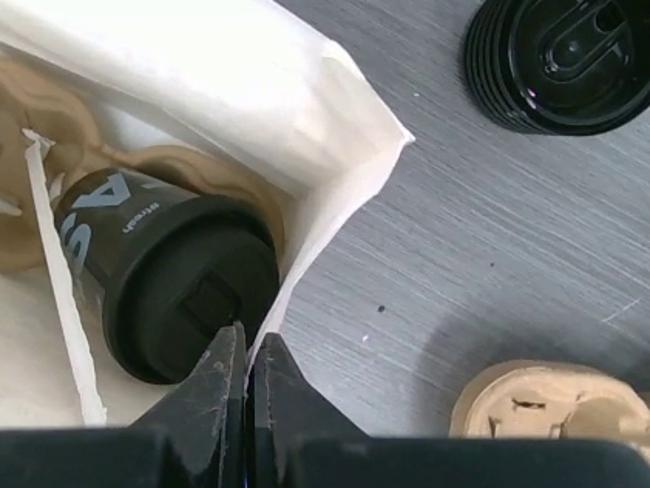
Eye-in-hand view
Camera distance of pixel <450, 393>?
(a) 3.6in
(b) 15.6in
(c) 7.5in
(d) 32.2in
(b)
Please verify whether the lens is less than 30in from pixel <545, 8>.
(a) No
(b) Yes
(b)
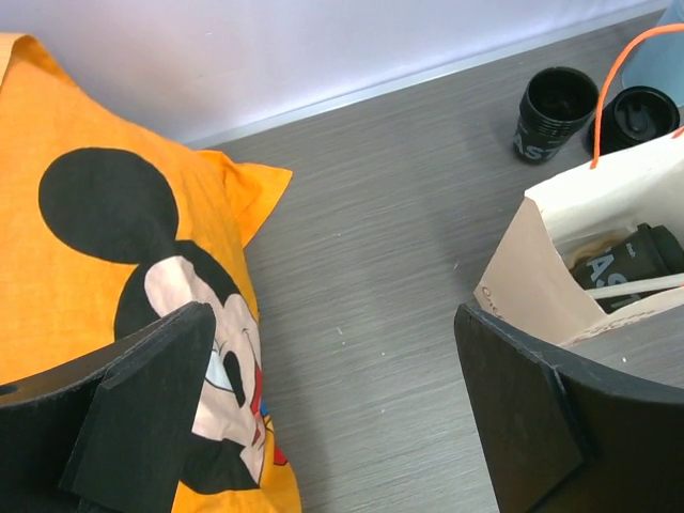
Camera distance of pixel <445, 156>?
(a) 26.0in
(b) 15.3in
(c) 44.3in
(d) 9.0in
(a)
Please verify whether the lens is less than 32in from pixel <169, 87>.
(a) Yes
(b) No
(a)
